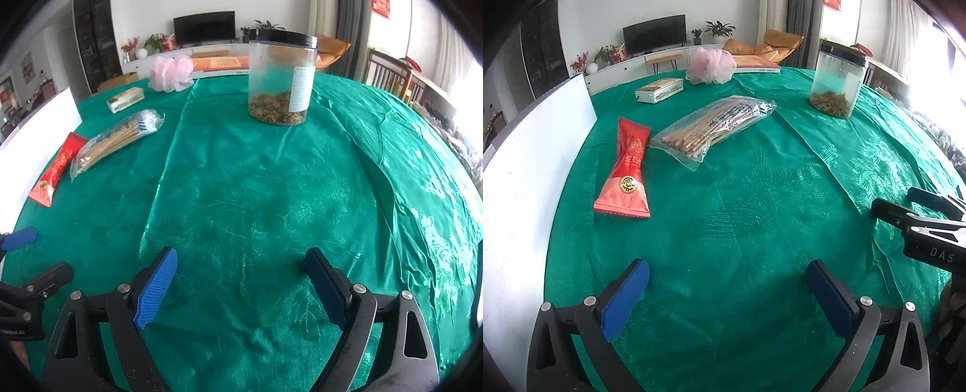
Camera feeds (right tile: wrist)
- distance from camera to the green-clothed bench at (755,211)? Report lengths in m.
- 0.138 metres
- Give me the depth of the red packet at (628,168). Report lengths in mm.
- 130 millimetres
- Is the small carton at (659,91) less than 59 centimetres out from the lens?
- yes
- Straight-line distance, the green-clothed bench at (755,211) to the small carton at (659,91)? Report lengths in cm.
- 26.1 centimetres
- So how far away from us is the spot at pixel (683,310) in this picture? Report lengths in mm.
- 96 millimetres
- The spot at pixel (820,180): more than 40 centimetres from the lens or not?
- no
